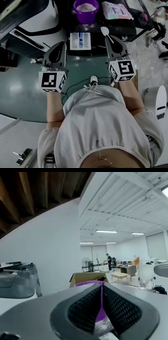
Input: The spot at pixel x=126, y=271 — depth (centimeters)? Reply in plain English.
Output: The distance from the camera to the spot at pixel x=126, y=271 is 479 cm.
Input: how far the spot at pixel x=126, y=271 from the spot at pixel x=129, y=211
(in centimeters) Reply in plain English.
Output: In the real scene, the spot at pixel x=126, y=271 and the spot at pixel x=129, y=211 are separated by 349 cm, point to point.
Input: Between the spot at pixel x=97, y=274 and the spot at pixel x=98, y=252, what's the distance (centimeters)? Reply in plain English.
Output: Straight-line distance, the spot at pixel x=97, y=274 to the spot at pixel x=98, y=252: 383 cm.
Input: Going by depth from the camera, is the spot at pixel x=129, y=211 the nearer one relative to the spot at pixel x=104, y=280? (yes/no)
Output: no
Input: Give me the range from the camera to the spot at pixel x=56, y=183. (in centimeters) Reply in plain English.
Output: Measured from the camera, the spot at pixel x=56, y=183 is 106 cm away.
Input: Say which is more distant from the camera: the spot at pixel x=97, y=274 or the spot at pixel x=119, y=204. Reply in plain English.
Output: Seen from the camera, of the spot at pixel x=97, y=274 and the spot at pixel x=119, y=204 the further one is the spot at pixel x=119, y=204.
